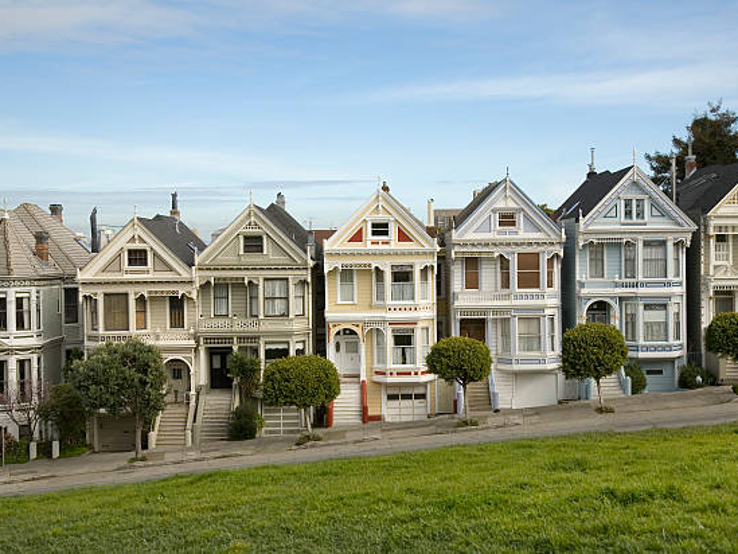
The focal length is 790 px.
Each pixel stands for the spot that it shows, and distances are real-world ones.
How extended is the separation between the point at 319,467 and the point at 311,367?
8.79m

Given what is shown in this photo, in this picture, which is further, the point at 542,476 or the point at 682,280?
the point at 682,280

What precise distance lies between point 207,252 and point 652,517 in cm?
2762

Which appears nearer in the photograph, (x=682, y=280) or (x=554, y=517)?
(x=554, y=517)

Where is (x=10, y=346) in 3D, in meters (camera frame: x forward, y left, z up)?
(37.81, 17.04, -3.29)

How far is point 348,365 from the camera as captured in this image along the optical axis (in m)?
39.9

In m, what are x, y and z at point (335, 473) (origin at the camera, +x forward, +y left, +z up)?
(24.24, 1.03, -6.04)

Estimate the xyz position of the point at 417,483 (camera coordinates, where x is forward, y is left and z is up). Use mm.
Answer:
(20666, -1269, -5410)

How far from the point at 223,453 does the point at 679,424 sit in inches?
731

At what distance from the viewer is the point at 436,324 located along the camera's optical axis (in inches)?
1571

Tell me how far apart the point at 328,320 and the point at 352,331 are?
1570 millimetres

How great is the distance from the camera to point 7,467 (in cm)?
3406

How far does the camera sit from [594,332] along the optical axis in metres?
35.0

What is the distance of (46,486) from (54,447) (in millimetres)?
5192

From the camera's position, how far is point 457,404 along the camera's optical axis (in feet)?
126

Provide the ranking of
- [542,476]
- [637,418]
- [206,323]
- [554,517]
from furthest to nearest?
[206,323] → [637,418] → [542,476] → [554,517]

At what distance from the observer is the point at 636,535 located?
14670 mm

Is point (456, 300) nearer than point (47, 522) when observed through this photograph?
No

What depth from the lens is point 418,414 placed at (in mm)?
39115

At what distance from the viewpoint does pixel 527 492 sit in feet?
60.0

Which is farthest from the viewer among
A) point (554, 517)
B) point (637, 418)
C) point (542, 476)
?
point (637, 418)

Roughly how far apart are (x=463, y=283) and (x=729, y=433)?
1684 centimetres

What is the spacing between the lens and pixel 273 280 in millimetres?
39100
